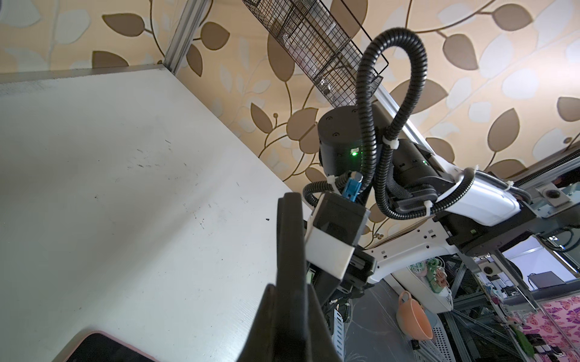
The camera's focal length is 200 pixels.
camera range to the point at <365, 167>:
0.153 metres
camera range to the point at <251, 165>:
0.661 metres
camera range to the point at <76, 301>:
0.258 metres
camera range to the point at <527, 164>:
0.592 metres
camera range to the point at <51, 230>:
0.278 metres
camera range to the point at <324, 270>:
0.128 metres
